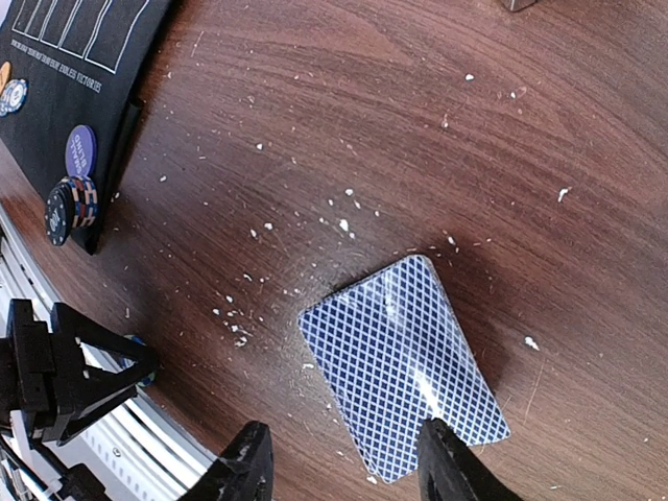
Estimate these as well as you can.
The point at (218, 311) and the point at (588, 112): which is further from the camera? Tell me briefly.
Answer: The point at (218, 311), it's more distant.
Work out which of the point at (533, 321) and the point at (40, 140) is closer to the camera. Tell me briefly.
Answer: The point at (533, 321), by the look of it.
In this picture, how far from the camera is the point at (334, 82), in cm? A rough figure will do. Tell me briefly.
Answer: The point at (334, 82) sits about 16 cm away.
